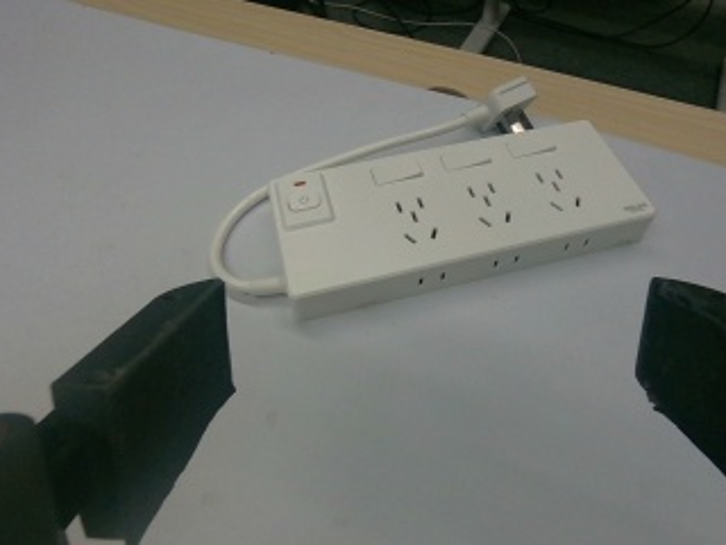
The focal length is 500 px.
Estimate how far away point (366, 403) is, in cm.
24.3
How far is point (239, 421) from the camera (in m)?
0.238
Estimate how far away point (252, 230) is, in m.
0.302
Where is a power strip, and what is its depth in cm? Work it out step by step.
Position in the image: (416, 221)
Edge pixels: (282, 250), (625, 172)
Size in pixels = sqrt((625 - 282)^2 + (250 - 172)^2) = 352 px
Physical size ≈ 20.9 cm
Distance = focal length * physical size / size in pixels = 500 * 20.9 / 352 = 29.7 cm
